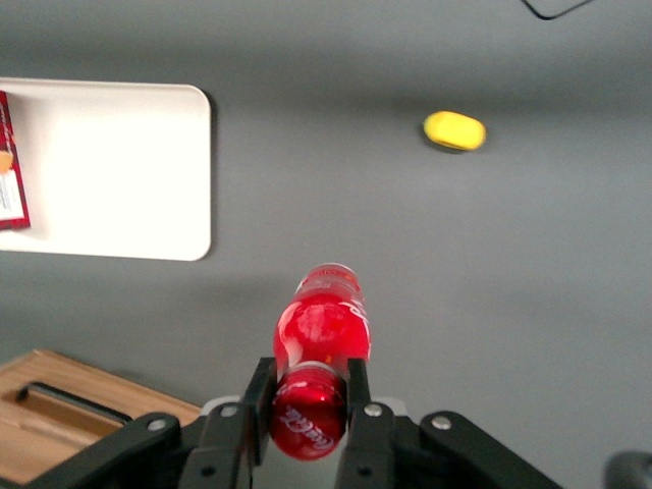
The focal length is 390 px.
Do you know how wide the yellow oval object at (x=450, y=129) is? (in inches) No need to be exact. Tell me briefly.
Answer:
About 2 inches across.
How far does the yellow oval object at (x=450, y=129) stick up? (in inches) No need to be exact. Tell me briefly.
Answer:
Its top is 2 inches up.
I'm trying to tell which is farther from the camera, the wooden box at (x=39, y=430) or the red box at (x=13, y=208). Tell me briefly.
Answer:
The red box lies farther out.
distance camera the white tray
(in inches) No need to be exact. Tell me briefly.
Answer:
Approximately 24 inches.
